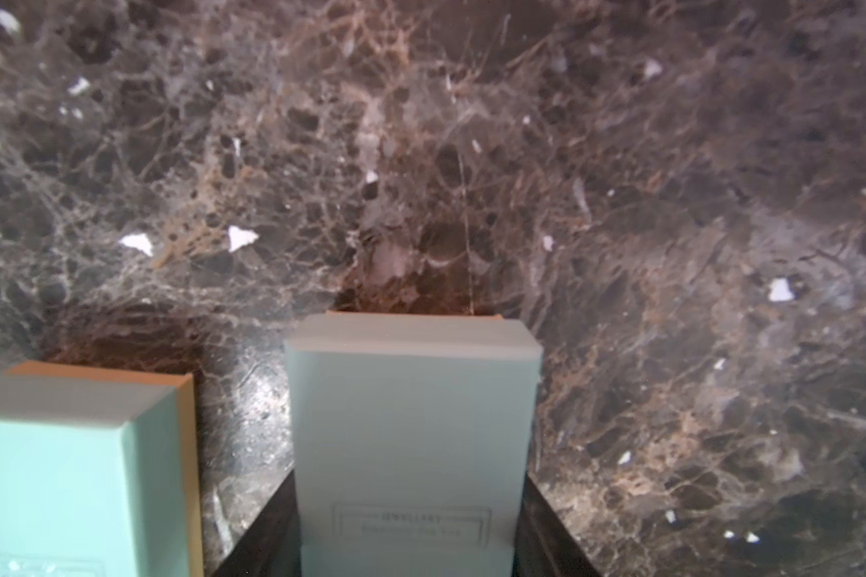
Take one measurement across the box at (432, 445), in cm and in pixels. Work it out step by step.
Physical size ≈ 4.9 cm
Edge pixels: (294, 445), (527, 445)
Size in the image = 527 - 294 = 233 px
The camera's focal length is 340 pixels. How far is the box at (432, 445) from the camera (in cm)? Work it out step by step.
Distance = focal length × physical size / size in the image = 340 × 4.9 / 233 = 7.2 cm
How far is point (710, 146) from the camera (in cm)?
8.6
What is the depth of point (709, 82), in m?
0.08
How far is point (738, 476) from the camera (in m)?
0.11
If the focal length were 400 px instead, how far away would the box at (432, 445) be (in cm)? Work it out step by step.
Distance = focal length × physical size / size in the image = 400 × 4.9 / 233 = 8.4 cm
